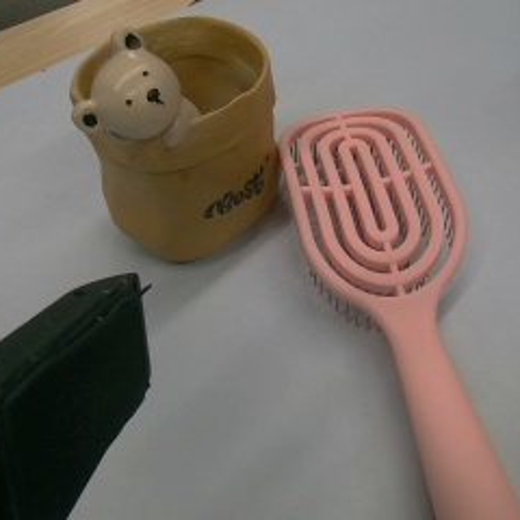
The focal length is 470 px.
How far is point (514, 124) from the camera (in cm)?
28.9
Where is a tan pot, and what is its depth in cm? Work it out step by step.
Location: (189, 191)
Opposite edges: (92, 145), (272, 134)
Size in pixels = √((272 − 92)² + (145 − 134)²) = 180 px
Physical size ≈ 7.1 cm
Depth = focal length × physical size ÷ size in pixels = 470 × 7.1 ÷ 180 = 18.5 cm
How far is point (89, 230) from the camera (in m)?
0.233
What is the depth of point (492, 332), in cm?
21.3
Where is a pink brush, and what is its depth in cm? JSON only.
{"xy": [373, 198], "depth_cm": 21.1}
